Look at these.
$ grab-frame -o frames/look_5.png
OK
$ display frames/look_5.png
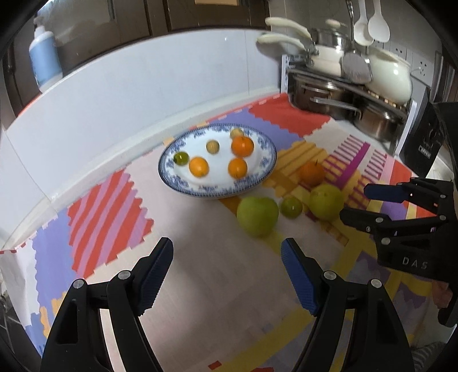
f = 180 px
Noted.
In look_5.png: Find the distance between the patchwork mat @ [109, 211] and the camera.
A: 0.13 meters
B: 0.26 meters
B: 0.26 meters
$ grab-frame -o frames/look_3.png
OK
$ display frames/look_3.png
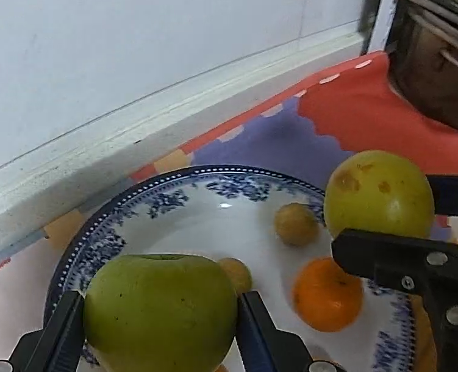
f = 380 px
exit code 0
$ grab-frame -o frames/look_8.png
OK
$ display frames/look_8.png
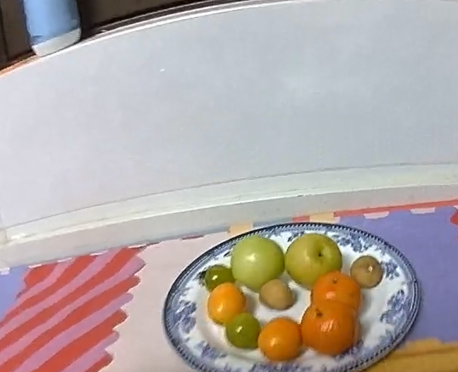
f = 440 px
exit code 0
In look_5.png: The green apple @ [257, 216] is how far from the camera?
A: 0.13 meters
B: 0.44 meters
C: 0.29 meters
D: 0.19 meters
D: 0.19 meters
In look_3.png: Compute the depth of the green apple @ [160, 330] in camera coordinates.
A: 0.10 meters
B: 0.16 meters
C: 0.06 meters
A: 0.10 meters
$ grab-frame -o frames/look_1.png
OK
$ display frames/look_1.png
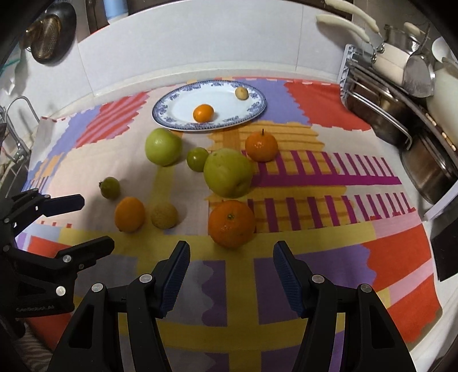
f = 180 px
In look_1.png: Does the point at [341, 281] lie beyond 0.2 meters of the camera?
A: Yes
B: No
B: No
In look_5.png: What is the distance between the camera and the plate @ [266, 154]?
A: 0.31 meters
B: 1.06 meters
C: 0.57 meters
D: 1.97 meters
A: 0.31 meters
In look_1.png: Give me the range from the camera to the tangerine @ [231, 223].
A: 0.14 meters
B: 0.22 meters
A: 0.14 meters
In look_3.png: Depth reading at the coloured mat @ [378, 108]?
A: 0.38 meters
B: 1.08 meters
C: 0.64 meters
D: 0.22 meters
A: 0.38 meters
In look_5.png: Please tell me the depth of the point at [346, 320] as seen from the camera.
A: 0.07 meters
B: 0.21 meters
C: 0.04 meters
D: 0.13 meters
D: 0.13 meters
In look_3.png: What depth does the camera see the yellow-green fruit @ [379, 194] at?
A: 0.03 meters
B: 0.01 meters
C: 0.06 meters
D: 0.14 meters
D: 0.14 meters
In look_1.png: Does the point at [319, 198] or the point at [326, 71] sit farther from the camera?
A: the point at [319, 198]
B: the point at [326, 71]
B: the point at [326, 71]
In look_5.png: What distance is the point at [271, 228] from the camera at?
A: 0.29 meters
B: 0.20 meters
B: 0.20 meters
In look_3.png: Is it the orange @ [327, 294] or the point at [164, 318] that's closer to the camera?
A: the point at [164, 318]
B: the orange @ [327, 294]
A: the point at [164, 318]
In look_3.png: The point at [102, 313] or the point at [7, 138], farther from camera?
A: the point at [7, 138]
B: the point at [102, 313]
A: the point at [7, 138]
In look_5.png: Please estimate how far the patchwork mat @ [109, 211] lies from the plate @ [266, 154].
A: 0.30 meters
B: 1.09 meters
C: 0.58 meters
A: 0.30 meters
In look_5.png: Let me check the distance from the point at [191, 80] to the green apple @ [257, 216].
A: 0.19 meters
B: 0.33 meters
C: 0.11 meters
B: 0.33 meters
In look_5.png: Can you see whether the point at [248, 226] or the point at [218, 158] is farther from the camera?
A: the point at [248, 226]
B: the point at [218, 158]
B: the point at [218, 158]
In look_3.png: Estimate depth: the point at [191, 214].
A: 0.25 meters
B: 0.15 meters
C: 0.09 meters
A: 0.25 meters
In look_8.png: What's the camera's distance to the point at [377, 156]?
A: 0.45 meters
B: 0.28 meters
A: 0.45 meters
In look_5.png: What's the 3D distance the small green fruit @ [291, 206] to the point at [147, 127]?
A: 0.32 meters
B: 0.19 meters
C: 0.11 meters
A: 0.32 meters
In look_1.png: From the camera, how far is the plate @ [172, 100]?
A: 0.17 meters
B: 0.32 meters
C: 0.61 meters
B: 0.32 meters
